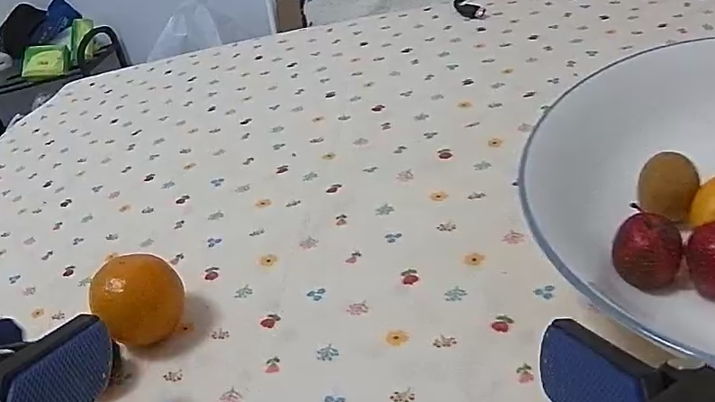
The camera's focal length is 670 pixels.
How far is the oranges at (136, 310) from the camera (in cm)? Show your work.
Physical span ≈ 3.7 cm
Edge pixels: (136, 253), (136, 349)
Apparent span = 349 - 253 = 96 px
Depth = focal length * physical span / apparent span = 670 * 3.7 / 96 = 25.8 cm
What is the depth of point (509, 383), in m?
0.196
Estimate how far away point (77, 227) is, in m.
0.359
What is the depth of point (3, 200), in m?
0.423
